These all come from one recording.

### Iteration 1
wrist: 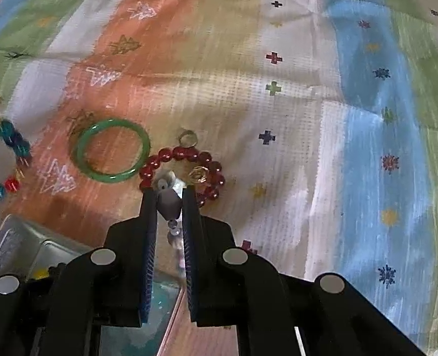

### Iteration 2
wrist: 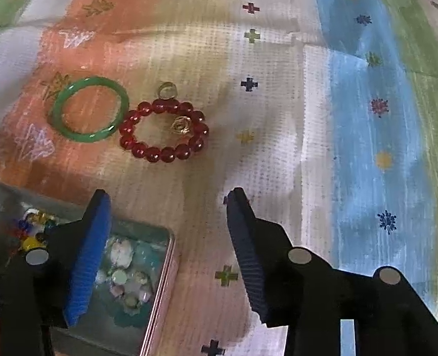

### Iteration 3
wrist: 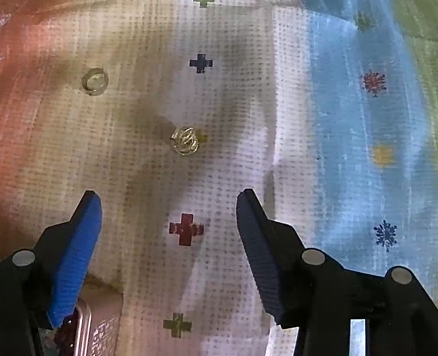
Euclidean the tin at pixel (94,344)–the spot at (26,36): 23 centimeters
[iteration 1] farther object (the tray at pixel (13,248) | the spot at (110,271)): the tray at pixel (13,248)
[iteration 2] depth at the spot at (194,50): 29 centimeters
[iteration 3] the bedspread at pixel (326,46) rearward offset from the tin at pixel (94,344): 10 centimeters
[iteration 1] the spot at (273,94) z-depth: 32 centimeters
